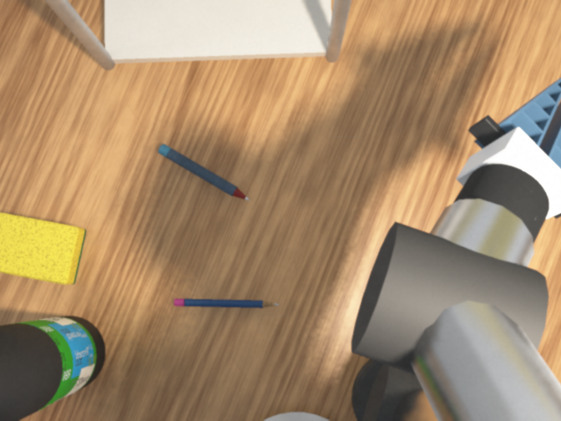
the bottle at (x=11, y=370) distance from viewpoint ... 564 mm
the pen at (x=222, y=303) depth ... 808 mm
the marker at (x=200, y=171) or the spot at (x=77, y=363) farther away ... The marker at (x=200, y=171)
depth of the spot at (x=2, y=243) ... 794 mm
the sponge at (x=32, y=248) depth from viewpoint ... 793 mm
